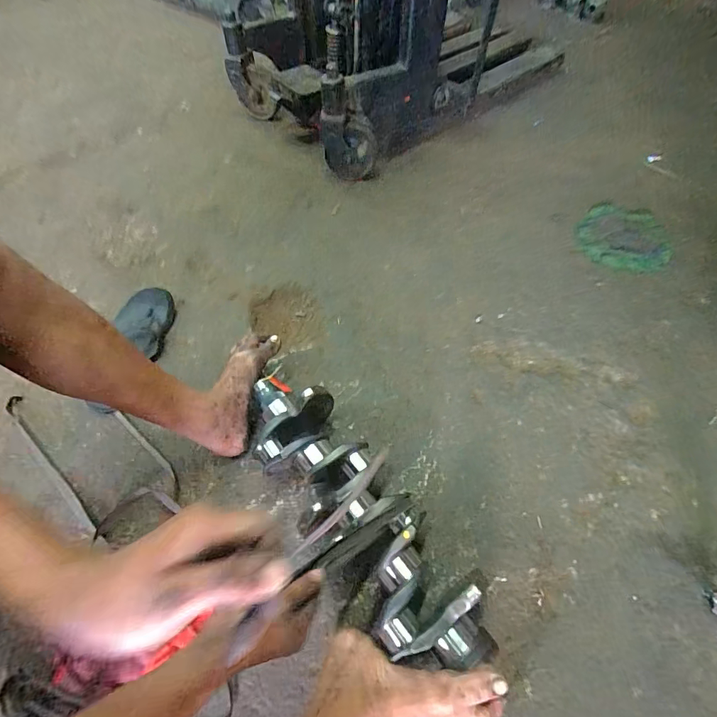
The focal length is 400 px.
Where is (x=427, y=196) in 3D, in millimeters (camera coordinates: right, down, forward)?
(192, -450, 1112)

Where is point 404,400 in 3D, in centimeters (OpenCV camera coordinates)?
(9.1, 8.3, 78.4)

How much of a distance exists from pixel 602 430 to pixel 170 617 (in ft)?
2.520

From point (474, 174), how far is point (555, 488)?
883 mm

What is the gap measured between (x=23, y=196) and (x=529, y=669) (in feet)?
5.169

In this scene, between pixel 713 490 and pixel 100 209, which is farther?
pixel 100 209

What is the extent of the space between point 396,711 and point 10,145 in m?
2.014

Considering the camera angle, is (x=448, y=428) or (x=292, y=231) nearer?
(x=448, y=428)

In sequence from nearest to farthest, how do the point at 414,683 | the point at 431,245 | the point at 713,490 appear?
1. the point at 414,683
2. the point at 713,490
3. the point at 431,245

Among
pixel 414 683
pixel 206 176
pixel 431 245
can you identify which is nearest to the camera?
pixel 414 683

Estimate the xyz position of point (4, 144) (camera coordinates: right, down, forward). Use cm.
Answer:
(-128.1, -77.5, 145.3)

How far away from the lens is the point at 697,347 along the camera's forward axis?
855mm

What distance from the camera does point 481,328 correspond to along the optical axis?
2.853ft

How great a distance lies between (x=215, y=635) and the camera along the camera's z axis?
35.8cm

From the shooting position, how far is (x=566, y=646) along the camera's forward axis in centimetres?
57.7

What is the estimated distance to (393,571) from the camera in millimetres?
542

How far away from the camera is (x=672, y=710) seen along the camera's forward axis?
53.8cm

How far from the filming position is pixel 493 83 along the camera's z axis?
1.310 meters

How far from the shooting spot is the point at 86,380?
18.84 inches

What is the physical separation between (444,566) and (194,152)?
1.228 metres

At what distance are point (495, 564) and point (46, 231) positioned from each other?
4.501 feet

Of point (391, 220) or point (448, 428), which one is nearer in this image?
point (448, 428)

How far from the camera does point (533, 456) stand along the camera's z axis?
0.719 m
